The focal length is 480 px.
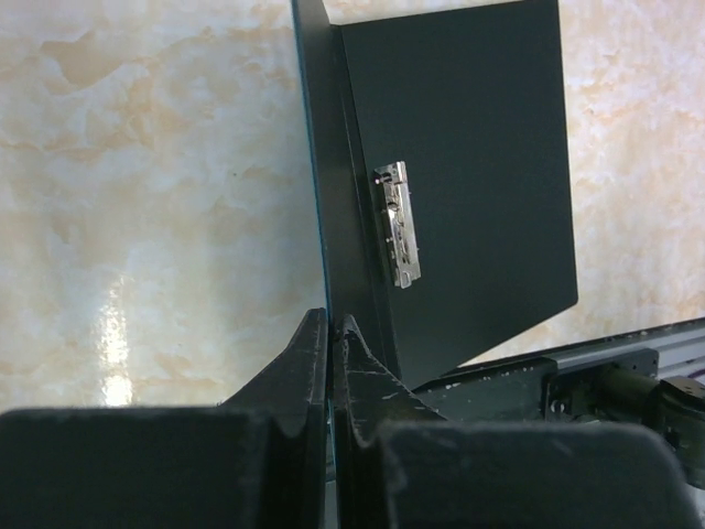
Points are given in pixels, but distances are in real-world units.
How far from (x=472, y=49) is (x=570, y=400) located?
0.383 metres

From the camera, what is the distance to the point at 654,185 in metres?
0.565

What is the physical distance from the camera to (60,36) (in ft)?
0.874

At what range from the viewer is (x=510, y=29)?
1.391 feet

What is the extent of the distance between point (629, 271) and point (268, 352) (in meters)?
0.444

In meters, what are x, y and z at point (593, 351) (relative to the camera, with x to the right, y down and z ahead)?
(0.273, 0.098, 0.553)

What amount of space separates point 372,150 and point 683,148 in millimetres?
435

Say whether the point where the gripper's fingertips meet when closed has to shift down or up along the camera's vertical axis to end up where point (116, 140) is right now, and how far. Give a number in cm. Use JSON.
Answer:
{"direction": "up", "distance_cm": 9.7}

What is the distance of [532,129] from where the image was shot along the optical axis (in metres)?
0.456

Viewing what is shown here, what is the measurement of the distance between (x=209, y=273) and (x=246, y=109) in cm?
11.7

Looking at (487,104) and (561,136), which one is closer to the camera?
(487,104)

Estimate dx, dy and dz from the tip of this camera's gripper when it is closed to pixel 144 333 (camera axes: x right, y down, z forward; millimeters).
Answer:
(-134, 27, 167)

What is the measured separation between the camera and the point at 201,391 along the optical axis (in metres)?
0.342

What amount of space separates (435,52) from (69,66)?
268 millimetres

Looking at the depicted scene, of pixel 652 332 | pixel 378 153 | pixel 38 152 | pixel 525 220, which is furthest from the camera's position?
pixel 652 332

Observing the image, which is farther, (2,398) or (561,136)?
(561,136)

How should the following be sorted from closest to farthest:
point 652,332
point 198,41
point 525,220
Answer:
point 198,41 < point 525,220 < point 652,332

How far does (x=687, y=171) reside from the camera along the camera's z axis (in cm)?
59.3

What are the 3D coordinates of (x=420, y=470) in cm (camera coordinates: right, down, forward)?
(0.4, 1.3, 3.1)

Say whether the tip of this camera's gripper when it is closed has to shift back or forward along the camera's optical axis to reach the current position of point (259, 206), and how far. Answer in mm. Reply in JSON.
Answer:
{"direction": "forward", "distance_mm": 192}

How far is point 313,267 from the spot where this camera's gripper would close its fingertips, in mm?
223

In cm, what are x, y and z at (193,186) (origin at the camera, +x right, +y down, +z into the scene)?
(-10.8, -5.3, 31.6)

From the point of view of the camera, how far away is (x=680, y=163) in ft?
1.915

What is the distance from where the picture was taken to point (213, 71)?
31.1 centimetres

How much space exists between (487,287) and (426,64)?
0.208m

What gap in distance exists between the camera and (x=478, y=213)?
438 mm

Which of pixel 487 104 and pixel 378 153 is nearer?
pixel 378 153
